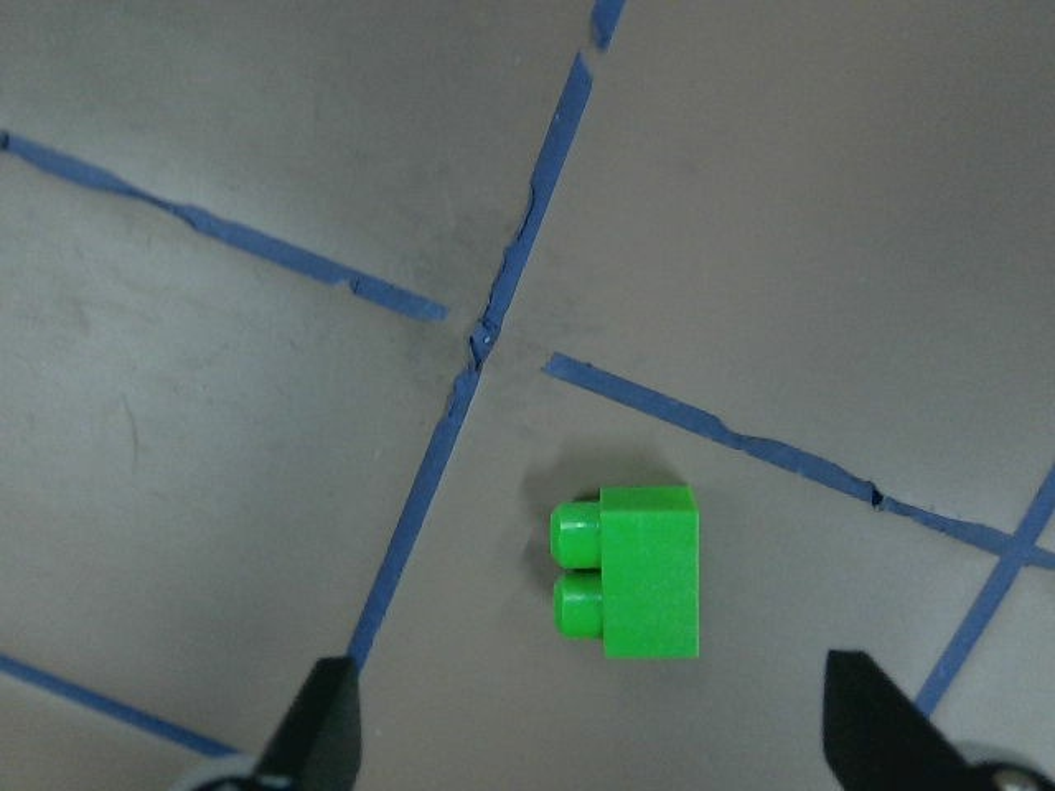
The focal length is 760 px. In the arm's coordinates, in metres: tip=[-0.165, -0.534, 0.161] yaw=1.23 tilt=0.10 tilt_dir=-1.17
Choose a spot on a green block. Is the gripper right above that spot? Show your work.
Green block: pixel (637, 571)
Going straight down, the gripper lands at: (590, 472)
Offset right in the image: about 0.018 m
Offset up in the image: about -0.030 m
Image right, in the arm's axes = (cos(yaw), sin(yaw)) = (cos(1.23), sin(1.23)) = (0.334, 0.942)
Image up, in the arm's axes = (-sin(yaw), cos(yaw)) = (-0.942, 0.334)
Move = offset right * image right + offset up * image up = 0.018 * (0.334, 0.942) + (-0.030) * (-0.942, 0.334) = (0.034, 0.007) m
Goal = tip + move = (-0.165, -0.534) + (0.034, 0.007) = (-0.131, -0.527) m
Distance to move = sqrt(0.034^2 + 0.007^2) = 0.035 m
Lined up (within 0.02 m)? 0.035 >= 0.02, so no
